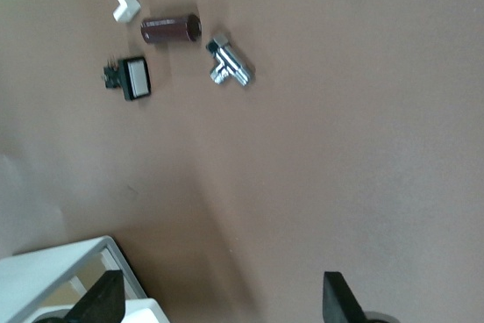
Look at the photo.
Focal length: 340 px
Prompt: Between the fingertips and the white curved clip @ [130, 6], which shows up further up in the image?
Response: the white curved clip @ [130, 6]

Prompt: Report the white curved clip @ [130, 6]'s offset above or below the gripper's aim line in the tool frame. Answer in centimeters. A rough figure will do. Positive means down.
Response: -22

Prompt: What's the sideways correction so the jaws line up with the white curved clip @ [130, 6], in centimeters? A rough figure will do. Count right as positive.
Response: -12

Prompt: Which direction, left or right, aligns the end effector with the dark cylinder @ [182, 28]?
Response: left

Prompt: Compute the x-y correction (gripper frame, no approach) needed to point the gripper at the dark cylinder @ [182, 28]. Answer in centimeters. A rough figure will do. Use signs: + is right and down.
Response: [-6, -19]

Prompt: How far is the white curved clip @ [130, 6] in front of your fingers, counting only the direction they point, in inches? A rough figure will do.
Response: 9

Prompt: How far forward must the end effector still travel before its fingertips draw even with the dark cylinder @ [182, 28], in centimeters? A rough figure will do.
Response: 21

